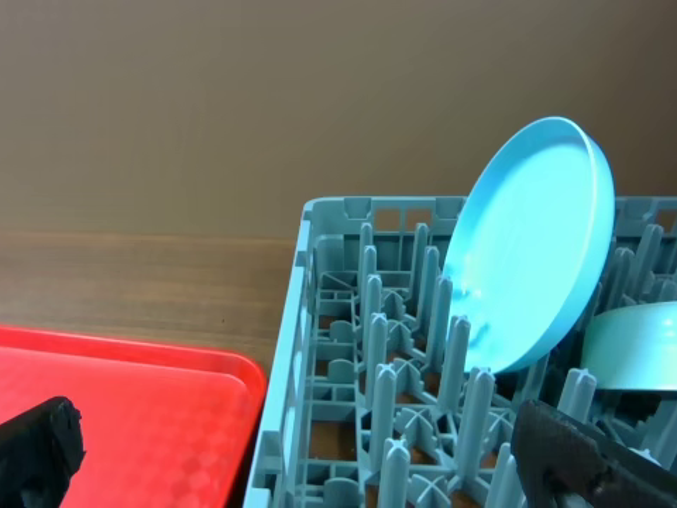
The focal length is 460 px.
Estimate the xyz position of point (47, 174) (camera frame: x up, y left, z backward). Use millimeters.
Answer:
(114, 417, -617)

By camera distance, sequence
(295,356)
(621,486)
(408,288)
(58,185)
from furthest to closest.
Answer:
(58,185) > (408,288) > (295,356) > (621,486)

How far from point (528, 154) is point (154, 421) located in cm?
34.7

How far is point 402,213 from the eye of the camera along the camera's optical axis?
1.594ft

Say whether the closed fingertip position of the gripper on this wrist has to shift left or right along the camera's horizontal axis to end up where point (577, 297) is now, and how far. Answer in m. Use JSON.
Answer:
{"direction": "right", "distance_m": 0.137}

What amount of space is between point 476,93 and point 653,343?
1.184 ft

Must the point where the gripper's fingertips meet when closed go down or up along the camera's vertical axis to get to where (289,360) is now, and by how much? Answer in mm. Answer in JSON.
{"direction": "down", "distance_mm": 23}

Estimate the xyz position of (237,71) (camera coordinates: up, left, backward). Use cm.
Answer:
(22.1, 12.2, -54.3)

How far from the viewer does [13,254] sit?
585mm

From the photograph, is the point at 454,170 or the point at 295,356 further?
the point at 454,170

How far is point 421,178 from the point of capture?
0.586 meters

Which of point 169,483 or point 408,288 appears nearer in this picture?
point 169,483

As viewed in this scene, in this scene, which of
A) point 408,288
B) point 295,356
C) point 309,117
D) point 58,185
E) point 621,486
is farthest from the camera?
point 58,185

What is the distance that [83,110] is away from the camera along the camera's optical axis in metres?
0.574

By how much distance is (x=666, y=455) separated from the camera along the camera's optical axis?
27.8 cm

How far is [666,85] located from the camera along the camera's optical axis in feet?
1.732

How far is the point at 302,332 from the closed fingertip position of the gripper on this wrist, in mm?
211

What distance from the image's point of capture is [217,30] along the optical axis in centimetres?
52.3

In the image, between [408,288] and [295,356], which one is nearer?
[295,356]

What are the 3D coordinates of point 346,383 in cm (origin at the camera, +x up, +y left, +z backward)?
(-10.0, -0.5, -35.6)

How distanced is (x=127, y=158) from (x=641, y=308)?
585mm

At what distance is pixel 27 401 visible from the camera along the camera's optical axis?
34.4 cm

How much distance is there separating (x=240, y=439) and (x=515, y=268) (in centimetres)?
23.6

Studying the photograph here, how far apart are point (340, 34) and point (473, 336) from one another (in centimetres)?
36.2

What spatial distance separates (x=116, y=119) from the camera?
57.7 centimetres

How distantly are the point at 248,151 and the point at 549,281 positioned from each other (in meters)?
0.406

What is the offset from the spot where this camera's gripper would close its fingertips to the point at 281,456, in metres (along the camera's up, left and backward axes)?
(-0.057, 0.017, -0.110)
